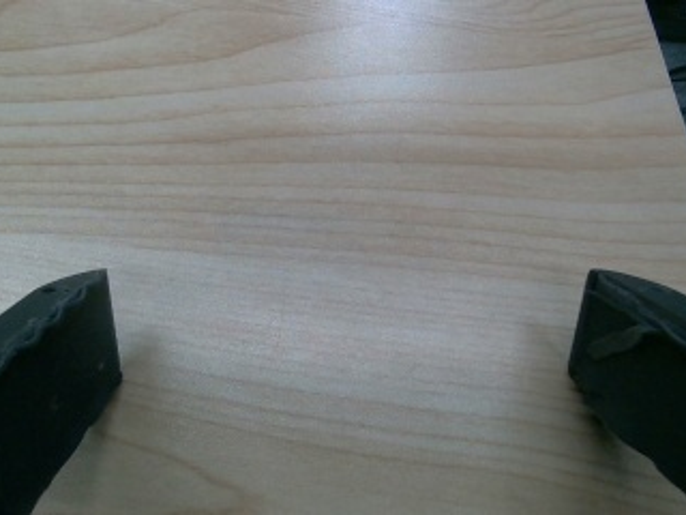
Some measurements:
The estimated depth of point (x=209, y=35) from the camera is 139 millimetres.
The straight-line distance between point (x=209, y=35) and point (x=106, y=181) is 58 millimetres.
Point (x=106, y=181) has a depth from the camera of 113 millimetres.
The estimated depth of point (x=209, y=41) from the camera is 138 millimetres.
